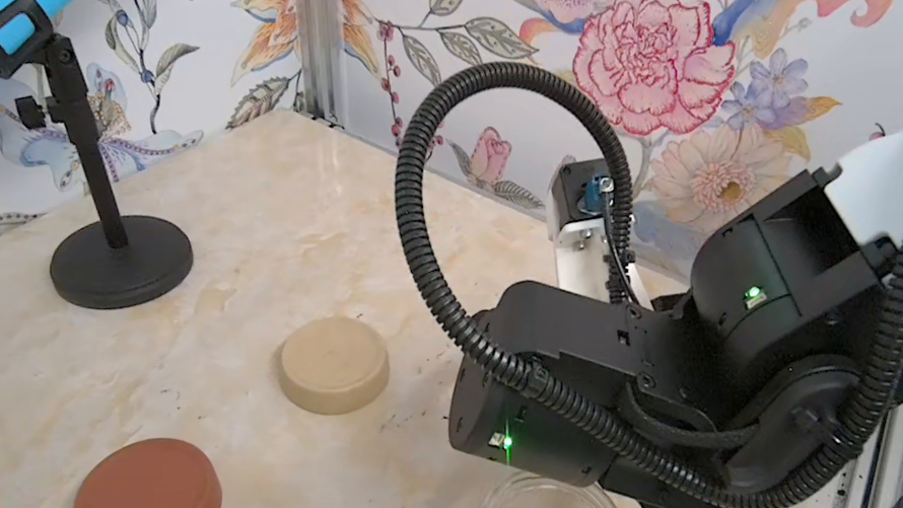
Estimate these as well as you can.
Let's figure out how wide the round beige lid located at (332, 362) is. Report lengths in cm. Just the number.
8.2
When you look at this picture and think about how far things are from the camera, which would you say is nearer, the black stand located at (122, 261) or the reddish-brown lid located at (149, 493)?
reddish-brown lid
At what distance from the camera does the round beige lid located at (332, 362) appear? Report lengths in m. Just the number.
0.525
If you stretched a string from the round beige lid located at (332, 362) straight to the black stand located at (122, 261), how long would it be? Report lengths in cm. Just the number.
22.0
